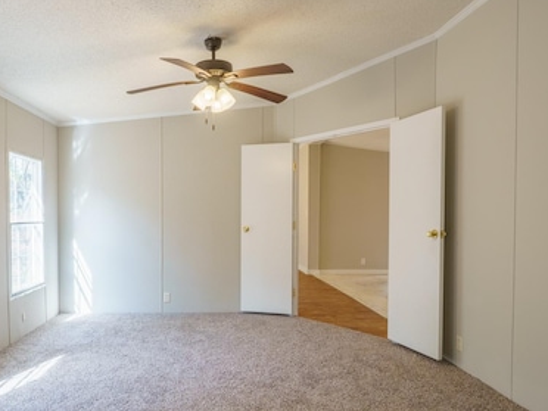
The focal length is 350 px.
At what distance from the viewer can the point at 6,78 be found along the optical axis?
3017 millimetres

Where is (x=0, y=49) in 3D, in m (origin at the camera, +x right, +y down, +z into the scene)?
(-2.21, -1.26, 2.49)

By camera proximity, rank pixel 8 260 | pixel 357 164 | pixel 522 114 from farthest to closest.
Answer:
1. pixel 357 164
2. pixel 8 260
3. pixel 522 114

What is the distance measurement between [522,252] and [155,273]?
3.81m

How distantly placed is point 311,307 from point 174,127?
319 cm

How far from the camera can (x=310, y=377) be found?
2898mm

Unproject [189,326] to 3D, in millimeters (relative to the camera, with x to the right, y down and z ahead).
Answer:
(-1046, 1438, 4010)

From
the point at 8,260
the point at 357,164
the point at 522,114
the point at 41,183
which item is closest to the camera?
the point at 522,114

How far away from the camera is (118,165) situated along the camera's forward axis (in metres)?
4.49

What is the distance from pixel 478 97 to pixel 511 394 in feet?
6.84

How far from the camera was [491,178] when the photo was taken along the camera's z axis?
2.77 meters

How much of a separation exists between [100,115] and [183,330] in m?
2.97

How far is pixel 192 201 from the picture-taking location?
4560mm

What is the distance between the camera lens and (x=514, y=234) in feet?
8.43

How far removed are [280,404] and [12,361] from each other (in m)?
2.50

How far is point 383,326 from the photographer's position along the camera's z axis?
4.35 meters

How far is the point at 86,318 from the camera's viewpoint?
4.18 m

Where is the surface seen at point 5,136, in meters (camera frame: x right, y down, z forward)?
(-2.88, -0.74, 3.30)

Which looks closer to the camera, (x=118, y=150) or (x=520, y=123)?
(x=520, y=123)

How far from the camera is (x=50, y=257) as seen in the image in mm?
4221

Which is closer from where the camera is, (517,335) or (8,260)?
(517,335)

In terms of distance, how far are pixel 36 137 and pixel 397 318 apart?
4.55 m
